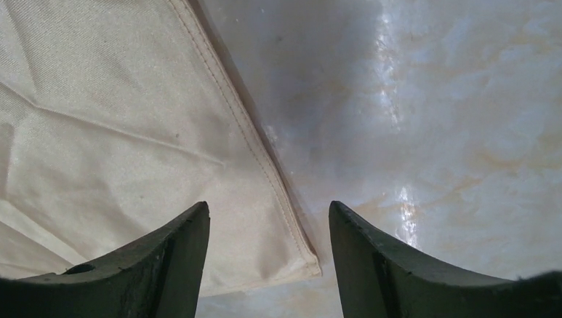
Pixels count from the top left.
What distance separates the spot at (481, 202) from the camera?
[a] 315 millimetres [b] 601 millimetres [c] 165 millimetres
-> [c]
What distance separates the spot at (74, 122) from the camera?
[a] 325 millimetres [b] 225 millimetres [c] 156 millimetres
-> [c]
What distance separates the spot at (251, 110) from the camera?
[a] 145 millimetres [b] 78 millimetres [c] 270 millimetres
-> [a]
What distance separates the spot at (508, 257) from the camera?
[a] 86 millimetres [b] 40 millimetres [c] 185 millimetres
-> [c]
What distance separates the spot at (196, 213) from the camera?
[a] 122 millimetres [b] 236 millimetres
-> [a]
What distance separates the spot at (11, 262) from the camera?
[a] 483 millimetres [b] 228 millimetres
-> [b]
